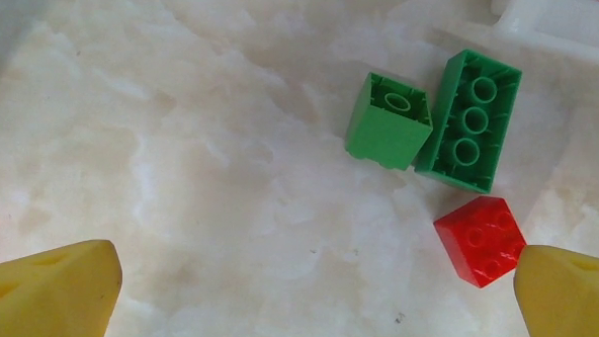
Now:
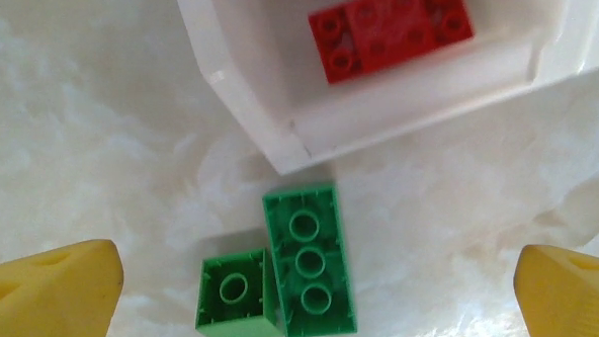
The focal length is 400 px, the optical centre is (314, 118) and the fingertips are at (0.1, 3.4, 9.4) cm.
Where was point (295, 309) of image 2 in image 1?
[442, 153]
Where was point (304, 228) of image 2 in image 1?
[482, 92]
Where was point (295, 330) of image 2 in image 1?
[440, 166]
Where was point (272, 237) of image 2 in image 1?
[457, 84]
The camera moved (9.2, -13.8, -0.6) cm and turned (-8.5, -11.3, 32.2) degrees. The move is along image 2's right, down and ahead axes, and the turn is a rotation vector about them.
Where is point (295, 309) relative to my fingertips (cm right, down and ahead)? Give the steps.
Same point in image 1: (442, 153)
Lens distortion: small
Corrected for the turn = (442, 153) rotated by (8.5, 11.3, -32.2) degrees = (516, -7)
Shift in y = -7 - 309 = -316 px
Pixels from centre = -7 - 118 = -125 px
Depth = (focal length * move down - pixels from centre * move ahead) / shift = (400 * (-13.8) - (-125) * (-0.6)) / (-316) = (-5520 - 75) / (-316) = -5595 / (-316) = 17.7 cm
Right of the camera = (x - centre x) * depth / focal length = (295 - 314) * 17.7 / 400 = -0.8 cm
Down from the camera = (y - centre y) * depth / focal length = (309 - 118) * 17.7 / 400 = 8.5 cm
Offset = (right, down, depth) - fingertips = (-0.8, 8.5, 17.7) - (0.1, 3.4, 9.4) = (-0.9, 5.1, 8.3) cm
Would the fingertips close on that exact spot? no
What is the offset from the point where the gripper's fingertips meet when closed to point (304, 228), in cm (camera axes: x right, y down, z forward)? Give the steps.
Same point in image 1: (482, 92)
Lens distortion: small
Corrected for the turn = (482, 92) rotated by (8.5, 11.3, -32.2) degrees = (524, -95)
Shift in y = -95 - 228 = -323 px
Pixels from centre = -95 - 118 = -213 px
Depth = (focal length * move down - pixels from centre * move ahead) / shift = (400 * (-13.8) - (-213) * (-0.6)) / (-323) = (-5520 - 127.8) / (-323) = -5647.8 / (-323) = 17.5 cm
Right of the camera = (x - centre x) * depth / focal length = (304 - 314) * 17.5 / 400 = -0.4 cm
Down from the camera = (y - centre y) * depth / focal length = (228 - 118) * 17.5 / 400 = 4.8 cm
Offset = (right, down, depth) - fingertips = (-0.4, 4.8, 17.5) - (0.1, 3.4, 9.4) = (-0.5, 1.4, 8.1) cm
Would the fingertips close on that exact spot? no
